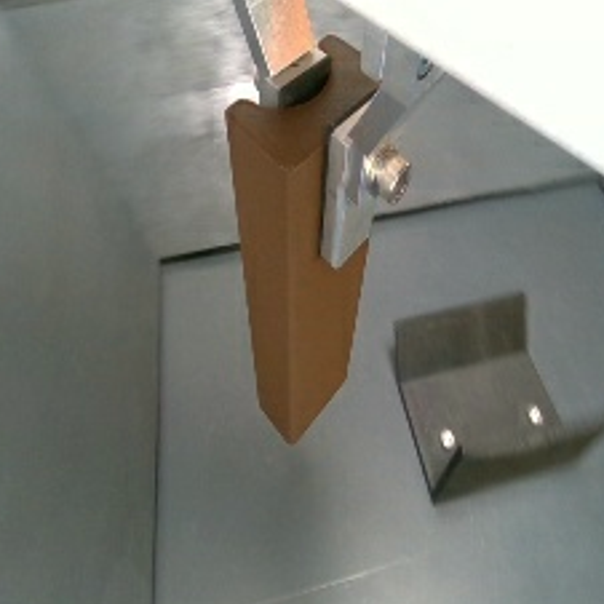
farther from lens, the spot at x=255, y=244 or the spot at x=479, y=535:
spot at x=479, y=535
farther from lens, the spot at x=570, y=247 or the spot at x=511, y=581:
spot at x=570, y=247
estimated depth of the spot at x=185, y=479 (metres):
0.33
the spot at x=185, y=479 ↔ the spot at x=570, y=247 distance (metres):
0.42
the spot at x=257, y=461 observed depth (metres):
0.33
